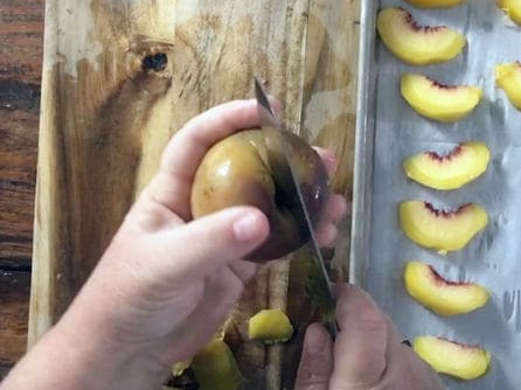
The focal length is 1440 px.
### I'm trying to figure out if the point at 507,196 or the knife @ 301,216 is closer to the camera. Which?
The knife @ 301,216 is closer.

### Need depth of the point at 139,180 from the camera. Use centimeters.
It's 100.3 centimeters away.

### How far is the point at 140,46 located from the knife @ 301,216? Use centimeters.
Just about 22.2 centimeters.

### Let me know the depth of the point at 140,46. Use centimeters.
It's roughly 100.2 centimeters from the lens.

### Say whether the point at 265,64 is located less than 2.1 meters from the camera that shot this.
yep

